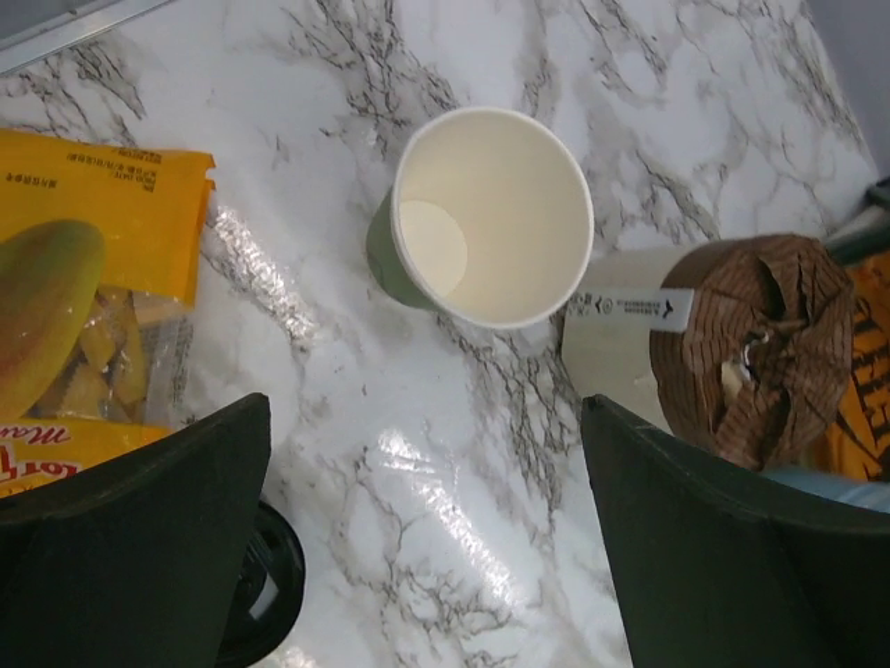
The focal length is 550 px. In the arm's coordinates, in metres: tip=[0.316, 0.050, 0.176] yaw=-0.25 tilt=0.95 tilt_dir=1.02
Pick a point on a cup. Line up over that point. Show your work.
Cup: at (480, 235)
Going straight down, the gripper lands at: (324, 378)
Error right in the picture ≈ 0.084 m
Error up in the picture ≈ 0.080 m
Picture right, in the arm's axes = (cos(yaw), sin(yaw)) = (cos(-0.25), sin(-0.25)) = (0.969, -0.247)
Picture up, in the arm's axes = (-sin(yaw), cos(yaw)) = (0.247, 0.969)
Move = error right × picture right + error up × picture up = 0.084 × (0.969, -0.247) + 0.080 × (0.247, 0.969) = (0.101, 0.057) m
Target = tip + move = (0.316, 0.050) + (0.101, 0.057) = (0.417, 0.107) m
Length of the move = √(0.101² + 0.057²) = 0.116 m
Lined up before the move (within 0.02 m)? 0.116 ≥ 0.02, so no
